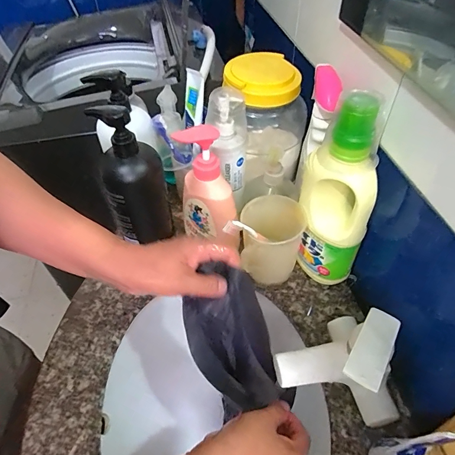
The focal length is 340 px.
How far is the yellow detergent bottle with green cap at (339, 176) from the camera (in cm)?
45.7
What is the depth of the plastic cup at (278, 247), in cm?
51.0
